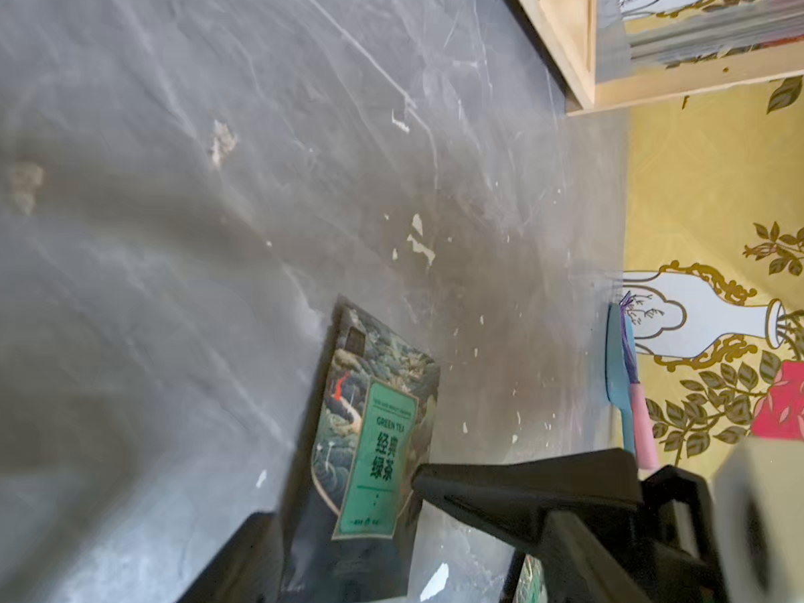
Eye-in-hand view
(1) does the gripper's pointing line pass within 42 mm of the green label at pixel (367, 518)
Return a boolean.
Solution: false
(2) How far past the fingertips, in the pointing direction, is the green label at pixel (367, 518)? Report lengths in mm.
Solution: 50 mm
